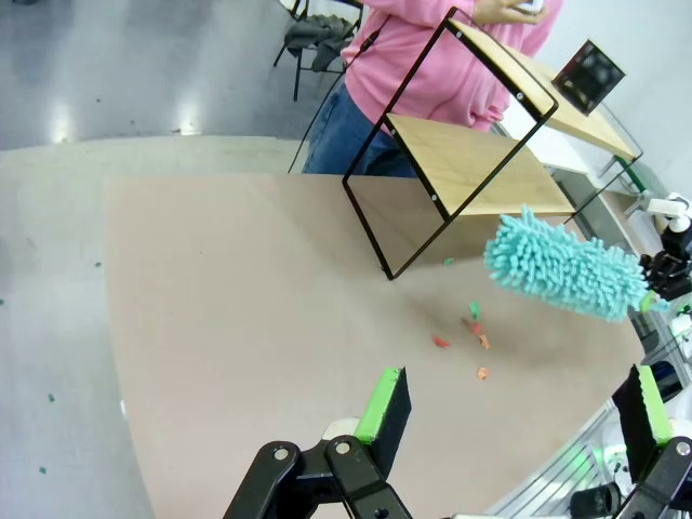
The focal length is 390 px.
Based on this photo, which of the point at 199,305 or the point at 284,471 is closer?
the point at 284,471

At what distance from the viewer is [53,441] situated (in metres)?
0.845

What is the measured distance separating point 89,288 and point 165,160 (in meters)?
0.737

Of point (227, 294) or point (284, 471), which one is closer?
point (284, 471)

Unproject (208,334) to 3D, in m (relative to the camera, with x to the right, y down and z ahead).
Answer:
(-0.188, 0.071, 0.476)

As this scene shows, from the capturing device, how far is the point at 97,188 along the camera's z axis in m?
1.337

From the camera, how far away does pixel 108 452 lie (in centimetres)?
93.1

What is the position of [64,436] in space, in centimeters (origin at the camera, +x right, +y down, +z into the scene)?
(-86.7, 46.9, 87.4)

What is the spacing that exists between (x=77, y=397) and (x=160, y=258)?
0.854 meters

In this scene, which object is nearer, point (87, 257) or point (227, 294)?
point (227, 294)

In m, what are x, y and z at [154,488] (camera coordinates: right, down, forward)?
(-0.199, 0.208, 0.316)

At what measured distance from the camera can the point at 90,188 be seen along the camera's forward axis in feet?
4.320

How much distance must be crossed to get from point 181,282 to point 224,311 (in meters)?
0.071

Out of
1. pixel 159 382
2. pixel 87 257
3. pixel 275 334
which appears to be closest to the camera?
pixel 159 382

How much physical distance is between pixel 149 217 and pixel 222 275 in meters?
0.136

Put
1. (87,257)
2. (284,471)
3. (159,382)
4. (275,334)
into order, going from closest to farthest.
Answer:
(284,471) < (159,382) < (275,334) < (87,257)

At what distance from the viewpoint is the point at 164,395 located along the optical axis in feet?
1.272

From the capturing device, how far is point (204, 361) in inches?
17.69

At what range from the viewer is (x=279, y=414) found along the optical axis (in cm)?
47.5

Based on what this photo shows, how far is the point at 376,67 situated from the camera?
2.419ft

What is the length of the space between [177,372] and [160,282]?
12.5 cm

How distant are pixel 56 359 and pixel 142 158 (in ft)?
3.226

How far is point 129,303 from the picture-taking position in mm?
419
